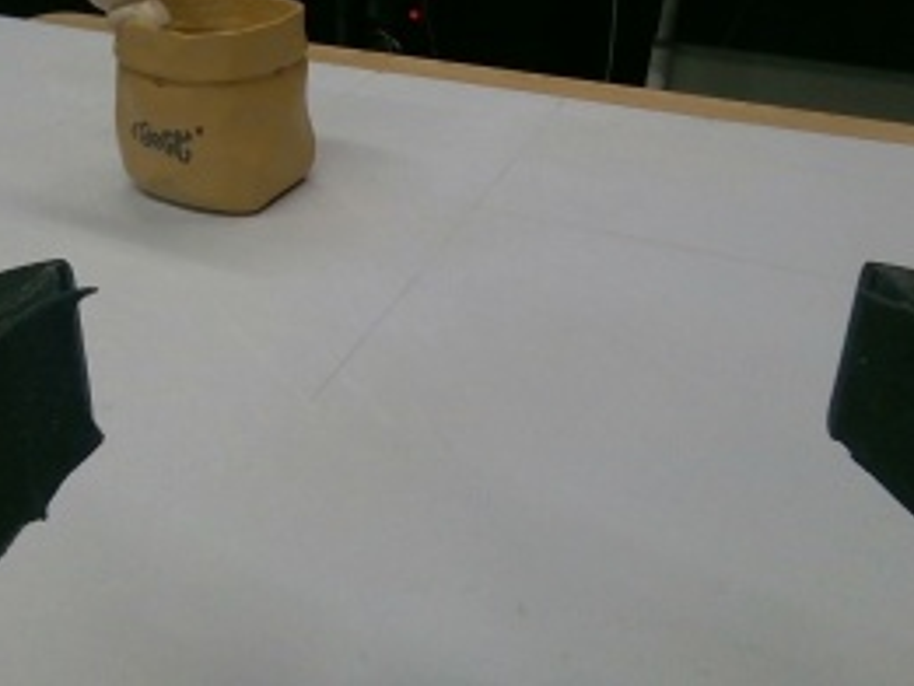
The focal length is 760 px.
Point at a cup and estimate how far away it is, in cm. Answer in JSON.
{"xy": [215, 99], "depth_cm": 29.1}
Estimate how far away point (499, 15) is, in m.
1.82
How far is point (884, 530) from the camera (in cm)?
17.9
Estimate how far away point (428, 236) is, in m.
0.30
